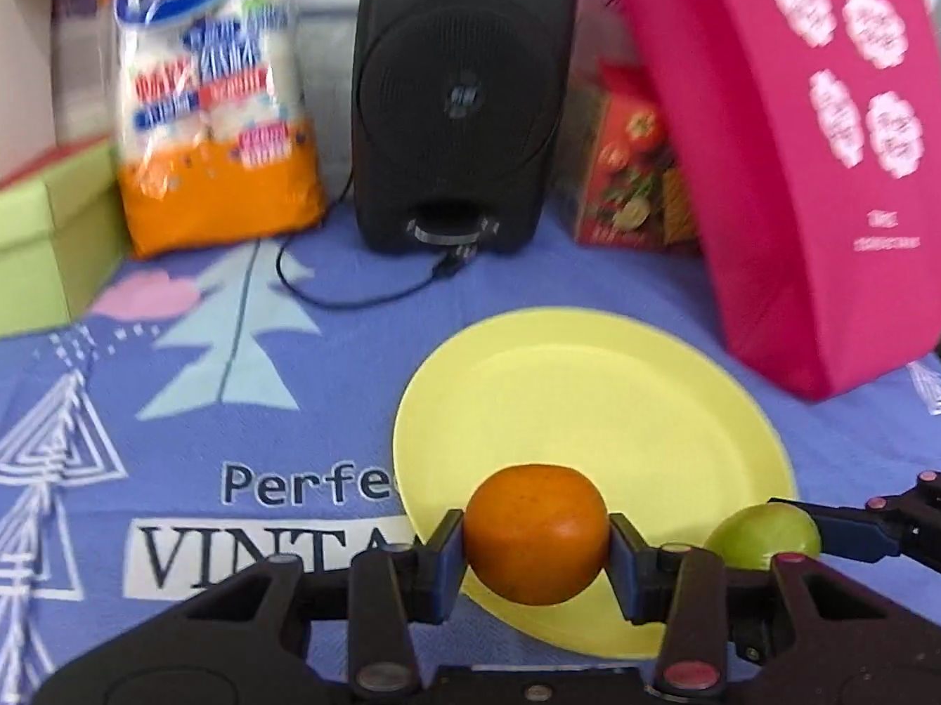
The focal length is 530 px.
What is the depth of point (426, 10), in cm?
22.1
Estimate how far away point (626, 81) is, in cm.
31.2
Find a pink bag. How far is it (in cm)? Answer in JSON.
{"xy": [790, 52], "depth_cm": 25.6}
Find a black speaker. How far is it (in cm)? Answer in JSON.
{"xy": [466, 20], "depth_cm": 23.0}
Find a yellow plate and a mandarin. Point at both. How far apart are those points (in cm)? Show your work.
Yellow plate: at (607, 397), depth ≈ 27.0 cm
Mandarin: at (537, 524), depth ≈ 13.0 cm
Offset across the image ≈ 4.9 cm
Depth offset = 27.0 - 13.0 = 14.0 cm
Straight-line distance = √(offset across the image² + depth offset²) = √(4.9² + 14.0²) = 14.8 cm
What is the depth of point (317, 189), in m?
0.319
